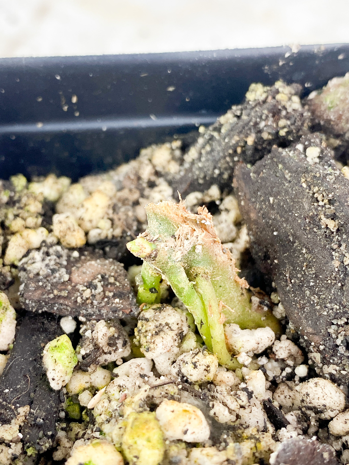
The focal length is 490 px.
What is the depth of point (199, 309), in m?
0.067
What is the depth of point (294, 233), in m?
0.069
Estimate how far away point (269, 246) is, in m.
0.073
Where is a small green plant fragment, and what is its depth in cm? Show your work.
Position in the image: (198, 274)
Endpoints: (146, 205), (238, 366)
Apparent size = √((238 - 146)² + (366 - 205)²) = 185 px
Physical size ≈ 2.5 cm
Depth = focal length · physical size / apparent size = 490 · 2.5 / 185 = 6.6 cm
